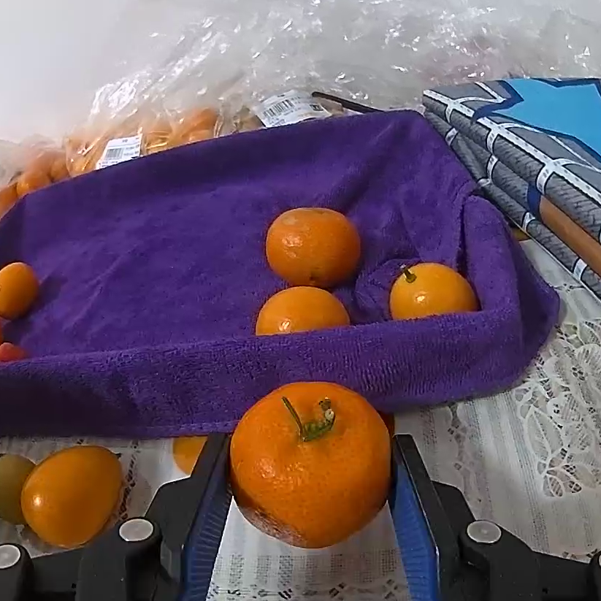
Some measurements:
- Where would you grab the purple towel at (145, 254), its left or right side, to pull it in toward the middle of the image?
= right
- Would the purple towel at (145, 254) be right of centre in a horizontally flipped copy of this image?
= yes
